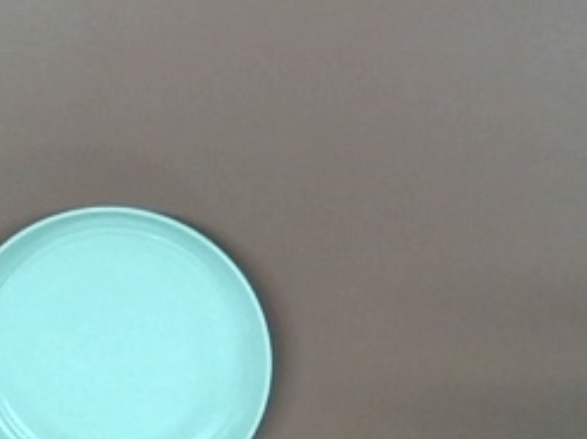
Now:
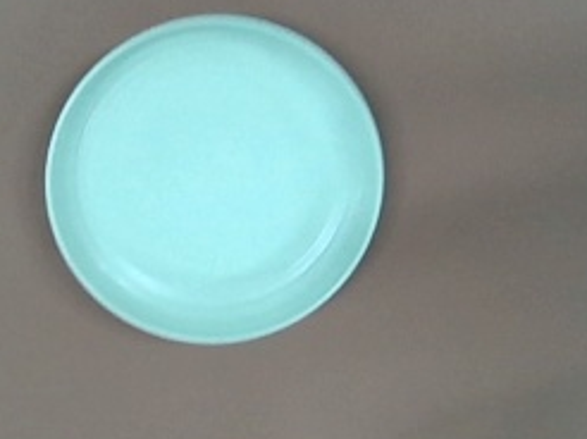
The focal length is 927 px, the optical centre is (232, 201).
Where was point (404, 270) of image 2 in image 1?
out of view
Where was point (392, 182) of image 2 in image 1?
[277, 405]
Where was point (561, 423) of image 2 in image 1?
out of view
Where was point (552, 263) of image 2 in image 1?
out of view
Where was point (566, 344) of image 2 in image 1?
out of view
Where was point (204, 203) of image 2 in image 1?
[98, 375]
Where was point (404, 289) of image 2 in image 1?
out of view
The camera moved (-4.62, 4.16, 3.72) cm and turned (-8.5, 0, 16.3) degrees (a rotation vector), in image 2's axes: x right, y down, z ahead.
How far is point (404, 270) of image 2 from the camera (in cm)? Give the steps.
In image 1: out of view, so can't triangulate
Depth ≈ 58.9 cm
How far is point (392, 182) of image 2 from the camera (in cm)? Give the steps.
In image 1: (277, 405)
Lens distortion: small
Without the rotation = (277, 405) rotated by (8.5, 0, -16.3) degrees = (311, 246)
Disparity in x = 311 - 392 = -81 px
Pixels from centre = 311 - 232 = 79 px
Depth = (focal length * move right - pixels from centre * move ahead) / disparity = (927 * (-4.62) - 79 * 3.72) / (-81) = (-4282.74 - 293.88) / (-81) = -4576.62 / (-81) = 56.5 cm
